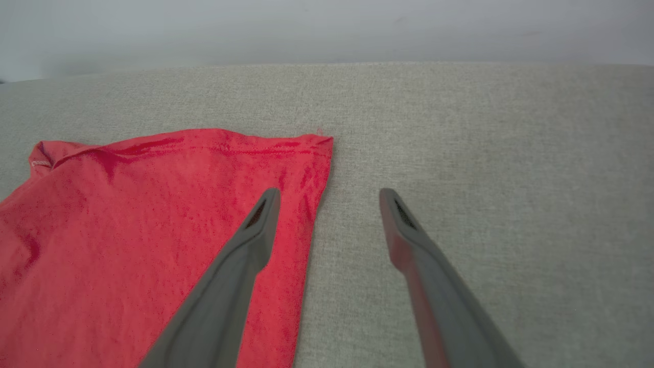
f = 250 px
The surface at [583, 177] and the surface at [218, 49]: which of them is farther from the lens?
surface at [218, 49]

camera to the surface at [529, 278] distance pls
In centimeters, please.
15

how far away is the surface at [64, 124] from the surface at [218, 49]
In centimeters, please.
25

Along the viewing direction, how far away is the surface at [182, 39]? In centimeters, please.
41

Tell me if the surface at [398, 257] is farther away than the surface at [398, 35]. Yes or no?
No.

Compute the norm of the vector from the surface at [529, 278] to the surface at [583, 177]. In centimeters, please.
8

